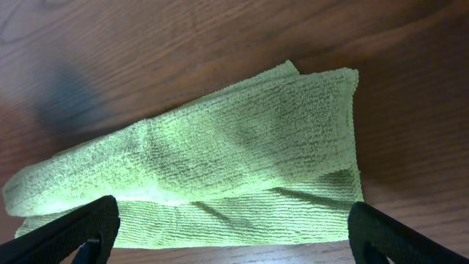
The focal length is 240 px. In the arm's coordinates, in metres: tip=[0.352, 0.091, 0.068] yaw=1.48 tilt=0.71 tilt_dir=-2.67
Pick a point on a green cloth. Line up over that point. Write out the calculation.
Green cloth: pixel (229, 172)
Where the gripper would land: (273, 199)
Offset right in the picture ≈ -0.025 m
Offset up in the picture ≈ 0.018 m
Picture right, in the arm's axes = (cos(yaw), sin(yaw)) = (cos(1.48), sin(1.48)) = (0.091, 0.996)
Picture up, in the arm's axes = (-sin(yaw), cos(yaw)) = (-0.996, 0.091)
Move = offset right × picture right + offset up × picture up = -0.025 × (0.091, 0.996) + 0.018 × (-0.996, 0.091) = (-0.020, -0.023) m
Goal = tip + move = (0.352, 0.091) + (-0.020, -0.023) = (0.332, 0.068) m
Length of the move = √((-0.020)² + (-0.023)²) = 0.030 m
Lined up already (within 0.02 m)? 0.030 ≥ 0.02, so no
